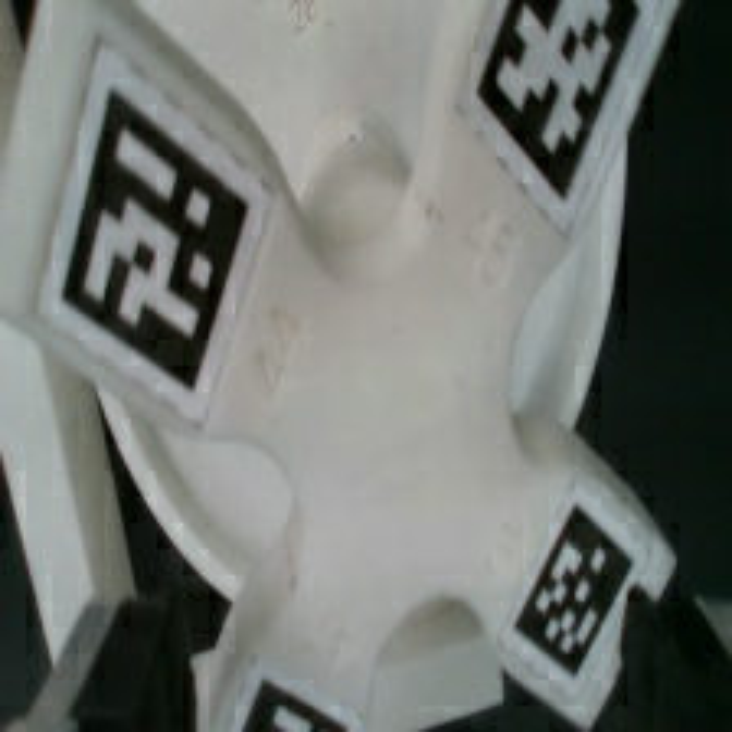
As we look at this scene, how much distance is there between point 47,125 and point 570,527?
95mm

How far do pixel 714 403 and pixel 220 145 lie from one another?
0.788 feet

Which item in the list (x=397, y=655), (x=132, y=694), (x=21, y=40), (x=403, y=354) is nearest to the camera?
(x=132, y=694)

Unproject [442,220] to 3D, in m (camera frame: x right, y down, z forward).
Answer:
(0.011, -0.012, 0.081)

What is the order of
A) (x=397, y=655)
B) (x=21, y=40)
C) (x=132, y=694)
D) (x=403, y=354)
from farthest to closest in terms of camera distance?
(x=397, y=655)
(x=21, y=40)
(x=403, y=354)
(x=132, y=694)

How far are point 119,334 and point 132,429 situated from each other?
0.434 feet

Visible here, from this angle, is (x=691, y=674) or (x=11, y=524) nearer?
(x=691, y=674)

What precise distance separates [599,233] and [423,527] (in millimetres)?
135

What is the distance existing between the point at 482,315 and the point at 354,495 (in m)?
0.028

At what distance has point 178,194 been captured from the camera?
72mm

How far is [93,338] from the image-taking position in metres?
0.075

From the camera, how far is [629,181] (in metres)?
0.210

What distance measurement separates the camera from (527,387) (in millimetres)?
215

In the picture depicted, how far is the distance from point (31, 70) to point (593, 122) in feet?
0.263

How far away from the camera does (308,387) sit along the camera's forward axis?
0.273 feet

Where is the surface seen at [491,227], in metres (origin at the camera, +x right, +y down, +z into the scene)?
(0.019, -0.012, 0.083)

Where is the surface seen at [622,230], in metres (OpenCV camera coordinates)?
(0.103, -0.030, 0.213)

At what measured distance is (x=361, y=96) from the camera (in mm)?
190

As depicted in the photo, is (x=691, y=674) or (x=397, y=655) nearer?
(x=691, y=674)

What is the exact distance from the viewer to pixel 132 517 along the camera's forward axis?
216 millimetres

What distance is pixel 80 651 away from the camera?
67mm

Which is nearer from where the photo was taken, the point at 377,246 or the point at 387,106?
the point at 377,246

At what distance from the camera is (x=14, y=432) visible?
17.5 cm
